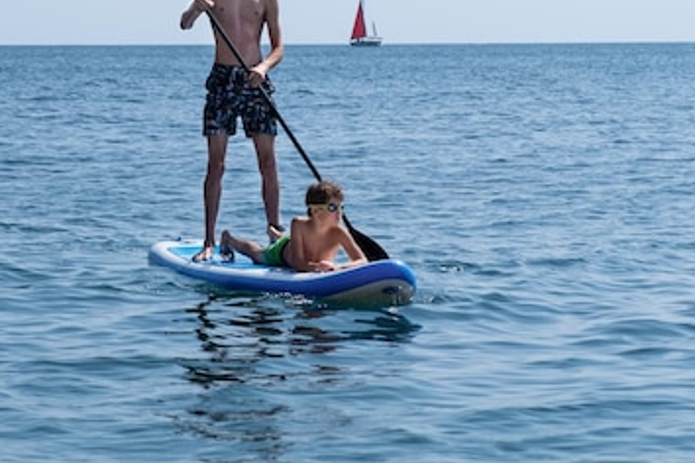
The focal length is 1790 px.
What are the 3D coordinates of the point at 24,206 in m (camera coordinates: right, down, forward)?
(-3.94, -0.30, 22.00)

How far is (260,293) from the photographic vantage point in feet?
45.2

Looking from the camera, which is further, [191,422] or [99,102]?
[99,102]

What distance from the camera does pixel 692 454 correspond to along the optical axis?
340 inches

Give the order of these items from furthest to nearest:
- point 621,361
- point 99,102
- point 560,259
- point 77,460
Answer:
point 99,102, point 560,259, point 621,361, point 77,460

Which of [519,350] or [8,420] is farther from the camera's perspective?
[519,350]

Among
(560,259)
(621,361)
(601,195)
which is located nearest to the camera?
(621,361)

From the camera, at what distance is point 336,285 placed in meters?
13.1

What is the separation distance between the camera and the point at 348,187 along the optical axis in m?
26.0

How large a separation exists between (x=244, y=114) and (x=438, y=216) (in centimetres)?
733

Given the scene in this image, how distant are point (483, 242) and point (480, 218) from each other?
2.68 m

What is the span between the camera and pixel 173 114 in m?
55.1

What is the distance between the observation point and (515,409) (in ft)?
31.8

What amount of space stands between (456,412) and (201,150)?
2698 cm

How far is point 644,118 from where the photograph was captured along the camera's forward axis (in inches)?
2003

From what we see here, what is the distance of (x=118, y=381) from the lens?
10.5 metres

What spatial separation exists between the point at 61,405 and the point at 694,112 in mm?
47535

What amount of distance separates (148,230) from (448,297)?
6.33m

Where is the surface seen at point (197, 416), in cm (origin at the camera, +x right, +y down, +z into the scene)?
(-79, 98, 952)

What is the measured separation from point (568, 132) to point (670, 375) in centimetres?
3263

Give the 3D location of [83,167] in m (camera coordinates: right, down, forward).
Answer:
(-4.36, -1.06, 29.78)

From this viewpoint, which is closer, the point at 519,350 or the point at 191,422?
the point at 191,422

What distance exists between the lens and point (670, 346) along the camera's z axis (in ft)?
38.8
